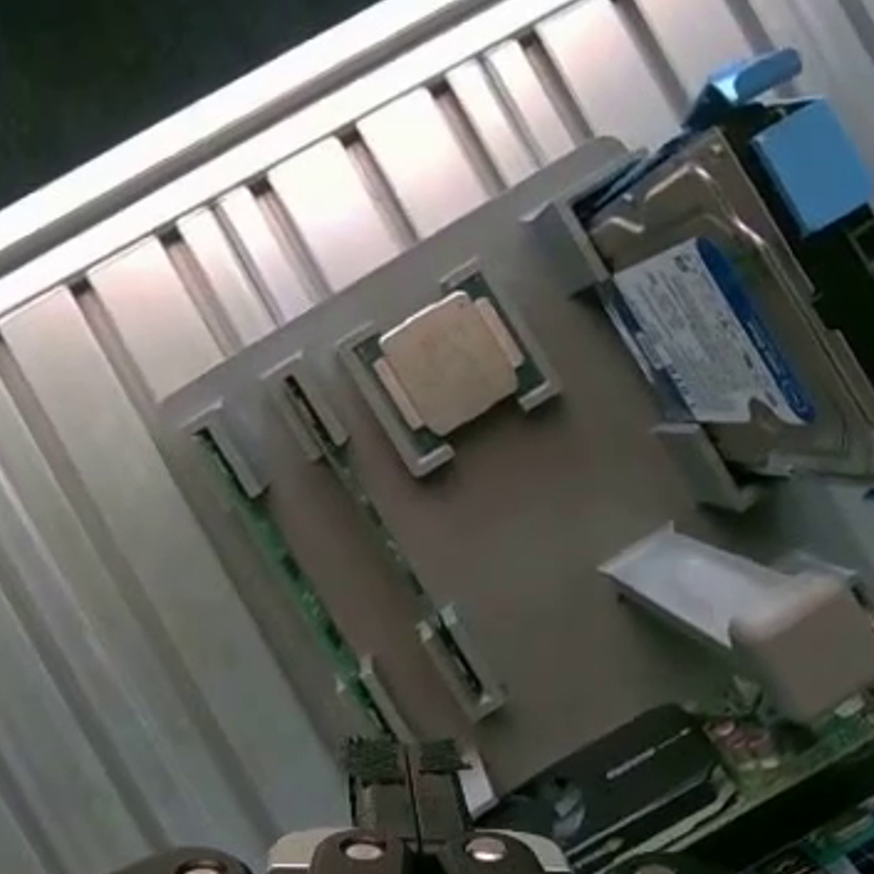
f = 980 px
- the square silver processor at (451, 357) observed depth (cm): 35.8
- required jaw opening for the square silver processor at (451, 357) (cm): 4.9
